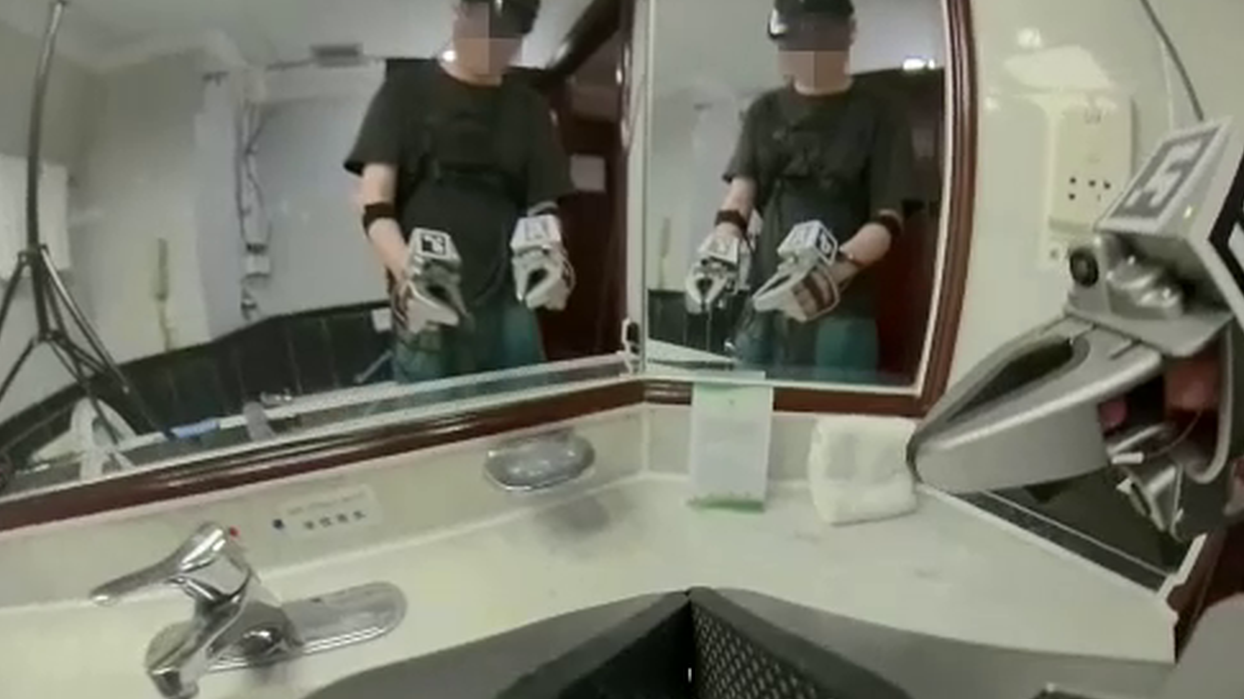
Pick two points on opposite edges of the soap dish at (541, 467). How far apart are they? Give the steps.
Real size ≈ 10.7 cm
Opposite edges: (488, 472), (593, 449)
Size in the image = √((593 − 488)² + (472 − 449)²) = 107 px
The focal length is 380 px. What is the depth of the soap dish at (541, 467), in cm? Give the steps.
Depth = focal length × real size / size in the image = 380 × 10.7 / 107 = 38.0 cm
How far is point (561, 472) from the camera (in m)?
0.358
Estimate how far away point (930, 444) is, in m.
0.139
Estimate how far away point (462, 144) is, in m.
0.738
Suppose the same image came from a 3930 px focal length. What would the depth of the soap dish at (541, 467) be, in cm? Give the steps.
Depth = focal length × real size / size in the image = 3930 × 10.7 / 107 = 393.0 cm
